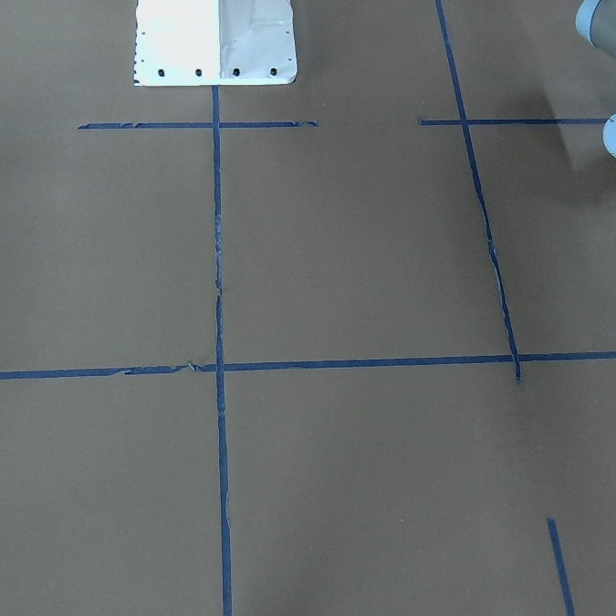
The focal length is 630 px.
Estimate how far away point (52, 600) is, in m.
0.72
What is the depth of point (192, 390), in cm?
82.1
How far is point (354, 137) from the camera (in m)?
1.01
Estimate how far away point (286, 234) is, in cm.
92.0
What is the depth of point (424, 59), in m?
1.07
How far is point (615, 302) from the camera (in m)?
0.90
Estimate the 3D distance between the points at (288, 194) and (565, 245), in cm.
41.4
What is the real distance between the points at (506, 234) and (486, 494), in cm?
38.0
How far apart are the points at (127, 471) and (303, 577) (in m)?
0.24
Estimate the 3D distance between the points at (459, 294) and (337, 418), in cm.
25.2
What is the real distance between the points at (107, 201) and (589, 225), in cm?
72.2
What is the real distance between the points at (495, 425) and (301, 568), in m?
0.31
